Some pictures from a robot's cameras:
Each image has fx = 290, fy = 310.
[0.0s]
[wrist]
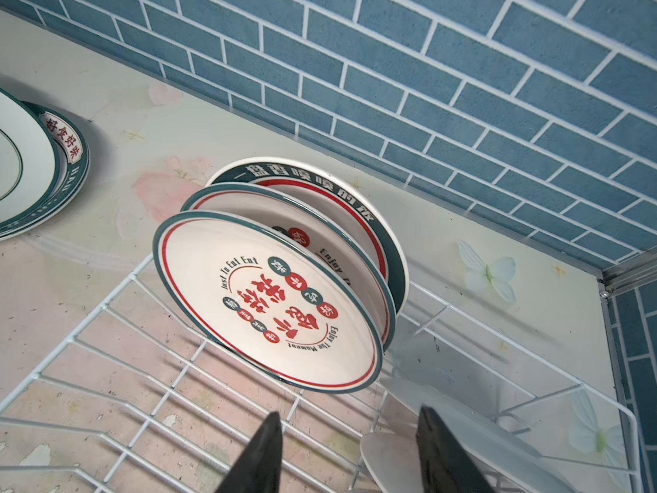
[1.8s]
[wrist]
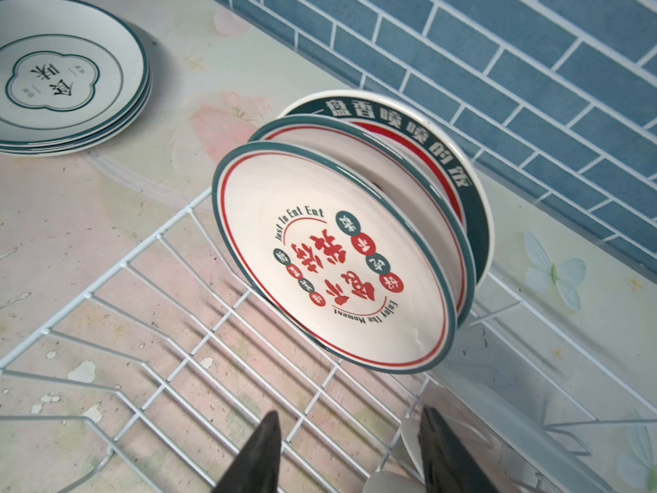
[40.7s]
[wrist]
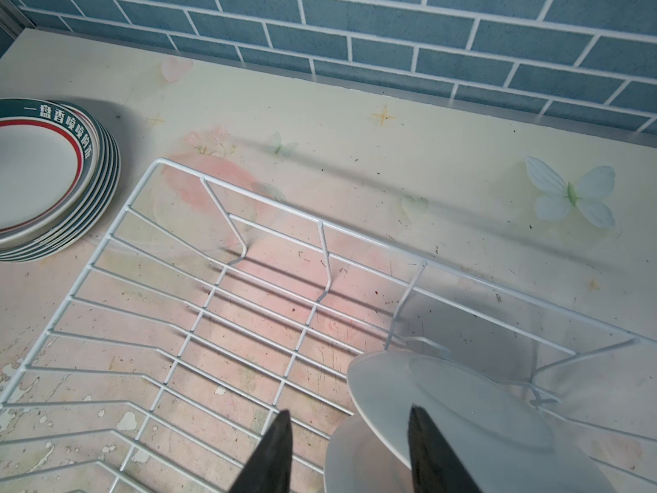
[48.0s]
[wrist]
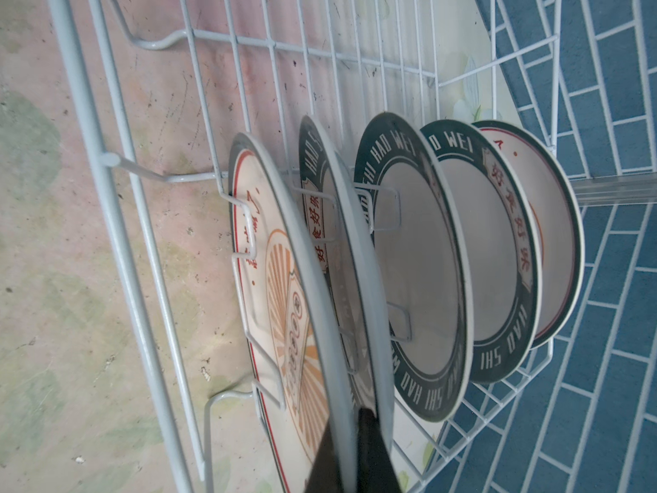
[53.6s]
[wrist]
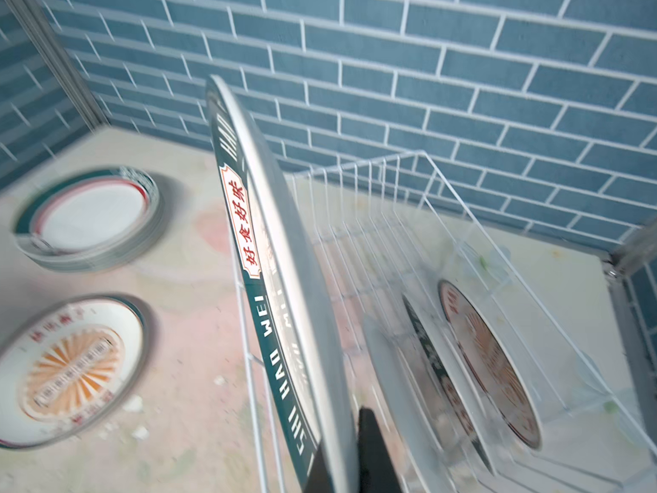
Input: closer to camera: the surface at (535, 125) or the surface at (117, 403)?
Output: When the surface at (535, 125) and the surface at (117, 403) are compared by distance to the camera, the closer is the surface at (117, 403).
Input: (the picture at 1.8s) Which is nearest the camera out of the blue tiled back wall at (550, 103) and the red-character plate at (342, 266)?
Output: Between the blue tiled back wall at (550, 103) and the red-character plate at (342, 266), the lens is nearest to the red-character plate.
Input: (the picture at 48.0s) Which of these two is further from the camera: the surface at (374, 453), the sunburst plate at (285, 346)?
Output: Measured from the camera, the farther of the surface at (374, 453) and the sunburst plate at (285, 346) is the sunburst plate at (285, 346).
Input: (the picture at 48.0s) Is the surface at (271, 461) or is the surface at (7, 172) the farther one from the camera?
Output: In terms of distance to the camera, between the surface at (271, 461) and the surface at (7, 172) the larger belongs to the surface at (271, 461).
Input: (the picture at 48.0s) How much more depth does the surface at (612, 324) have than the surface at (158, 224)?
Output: The surface at (612, 324) is more remote from the camera than the surface at (158, 224) by 17 cm.
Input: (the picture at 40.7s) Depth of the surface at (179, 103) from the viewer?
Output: Seen from the camera, the surface at (179, 103) lies at a depth of 45 cm.
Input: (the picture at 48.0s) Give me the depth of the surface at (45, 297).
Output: The estimated depth of the surface at (45, 297) from the camera is 17 cm.
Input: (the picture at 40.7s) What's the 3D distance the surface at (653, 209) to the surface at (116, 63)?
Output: Measured in 3D, the distance from the surface at (653, 209) to the surface at (116, 63) is 78 cm.
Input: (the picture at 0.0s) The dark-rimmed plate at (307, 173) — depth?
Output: The estimated depth of the dark-rimmed plate at (307, 173) from the camera is 21 cm.
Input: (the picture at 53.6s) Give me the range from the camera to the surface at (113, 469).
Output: From where the picture was taken, the surface at (113, 469) is about 33 cm away.
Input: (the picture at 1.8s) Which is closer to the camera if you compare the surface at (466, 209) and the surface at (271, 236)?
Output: Between the surface at (466, 209) and the surface at (271, 236), the one that comes first in depth is the surface at (466, 209).
